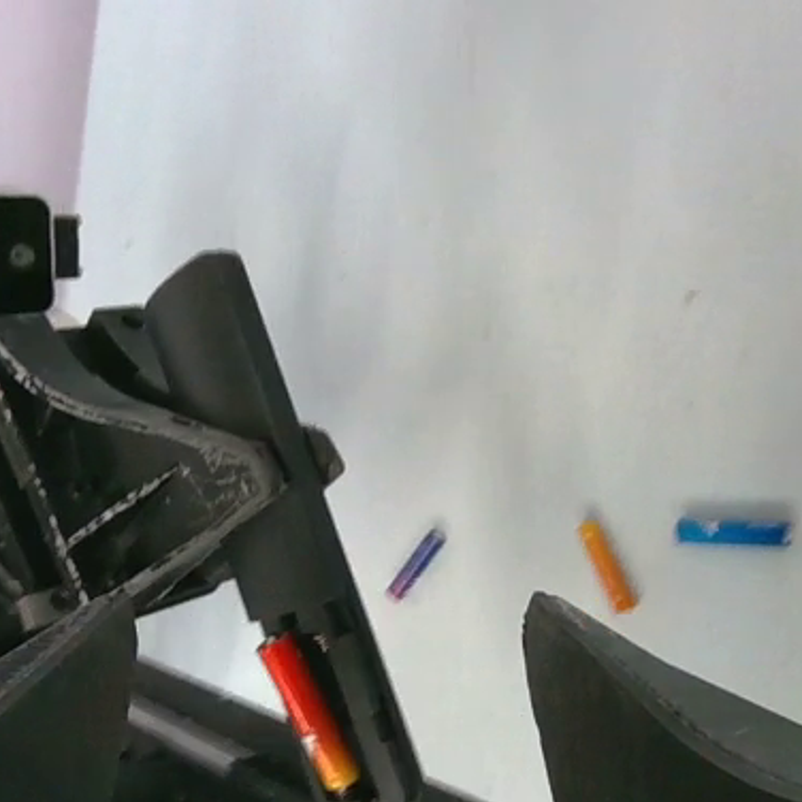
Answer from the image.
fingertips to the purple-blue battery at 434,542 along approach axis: 18.4 centimetres.
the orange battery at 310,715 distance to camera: 21.5 centimetres.
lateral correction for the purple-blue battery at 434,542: 5.3 centimetres to the right.
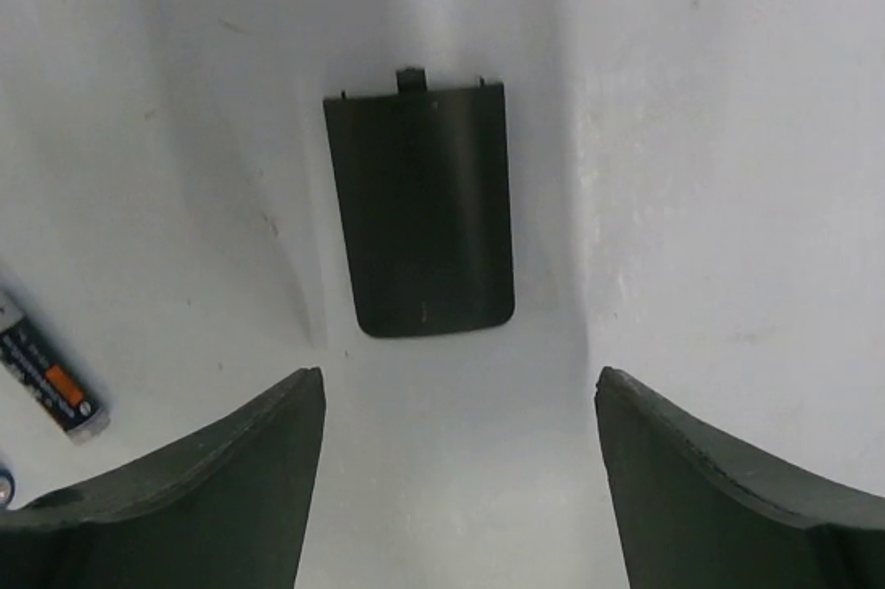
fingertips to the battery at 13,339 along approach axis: 0.5 centimetres.
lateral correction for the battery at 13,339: 10.3 centimetres to the left.
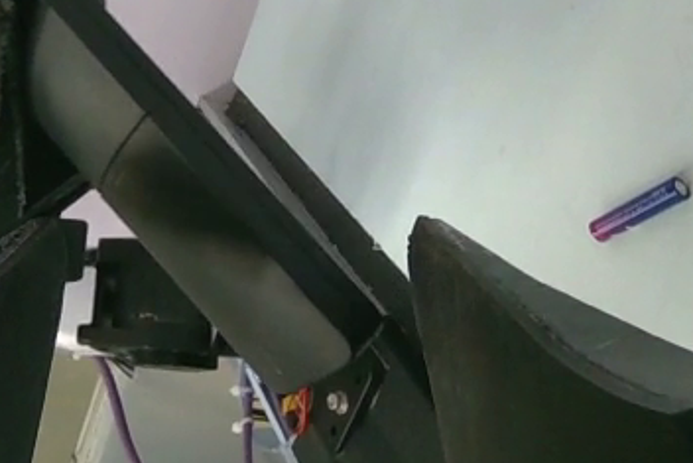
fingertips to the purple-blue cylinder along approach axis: 9.4 centimetres.
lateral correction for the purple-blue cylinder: 17.0 centimetres to the right.
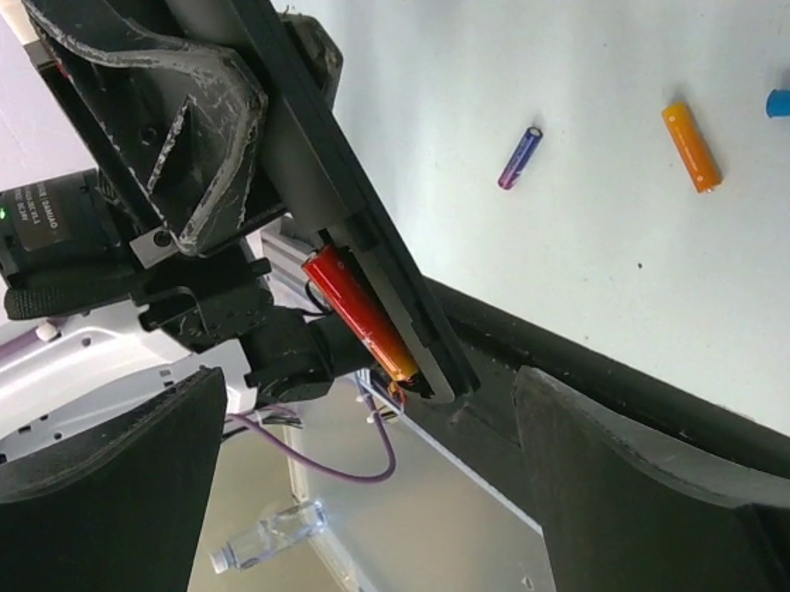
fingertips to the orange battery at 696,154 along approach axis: 13.3 centimetres.
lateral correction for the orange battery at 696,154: 14.9 centimetres to the right.
